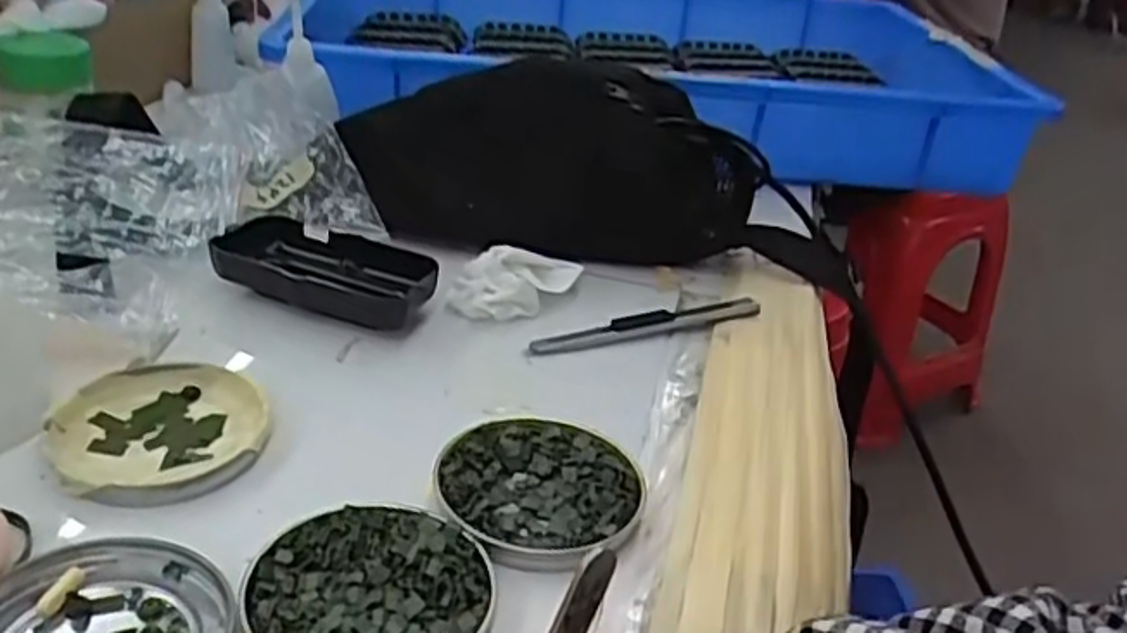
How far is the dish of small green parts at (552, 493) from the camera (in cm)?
37.1
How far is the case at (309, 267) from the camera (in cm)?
48.4
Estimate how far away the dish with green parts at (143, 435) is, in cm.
37.9
